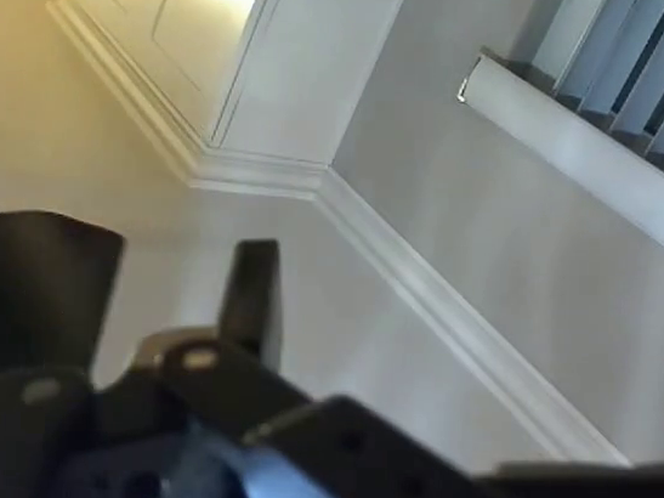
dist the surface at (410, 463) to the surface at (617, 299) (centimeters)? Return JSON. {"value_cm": 142}
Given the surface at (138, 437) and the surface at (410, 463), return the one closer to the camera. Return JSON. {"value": "surface at (410, 463)"}
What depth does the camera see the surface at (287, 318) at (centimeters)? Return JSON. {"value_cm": 147}
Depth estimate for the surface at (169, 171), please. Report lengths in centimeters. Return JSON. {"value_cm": 179}
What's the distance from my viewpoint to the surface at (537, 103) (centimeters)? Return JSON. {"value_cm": 155}
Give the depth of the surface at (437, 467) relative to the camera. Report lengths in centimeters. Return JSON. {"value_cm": 9}
